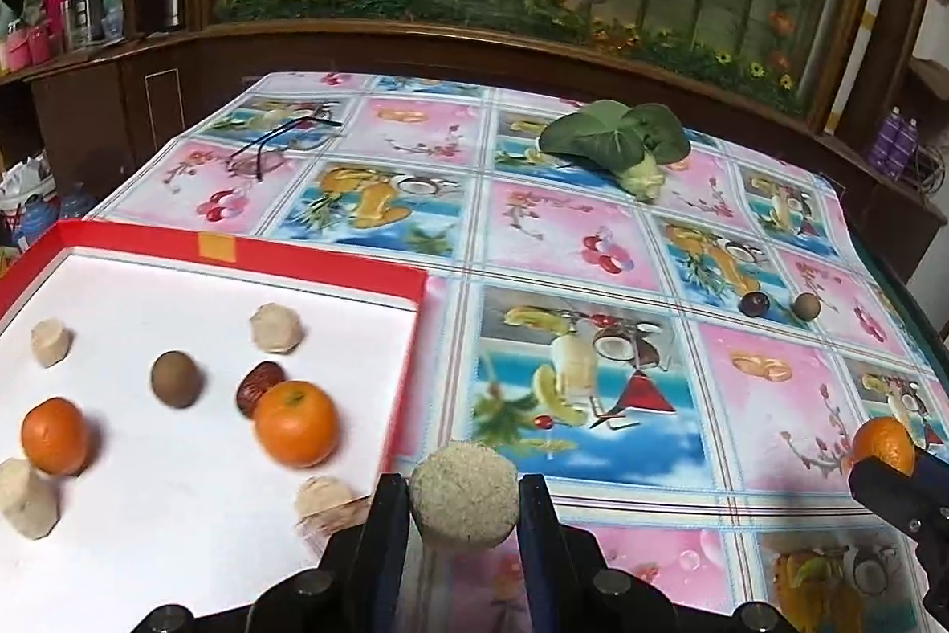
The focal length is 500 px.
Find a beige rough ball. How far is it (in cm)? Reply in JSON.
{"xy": [462, 496], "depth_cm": 11.5}
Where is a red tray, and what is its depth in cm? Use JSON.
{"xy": [243, 255], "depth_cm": 25.1}
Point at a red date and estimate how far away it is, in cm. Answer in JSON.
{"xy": [260, 383], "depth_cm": 19.6}
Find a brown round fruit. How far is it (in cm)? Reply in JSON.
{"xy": [176, 379], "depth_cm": 18.6}
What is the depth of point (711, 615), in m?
0.073
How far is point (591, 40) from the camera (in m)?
1.035
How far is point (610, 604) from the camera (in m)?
0.074
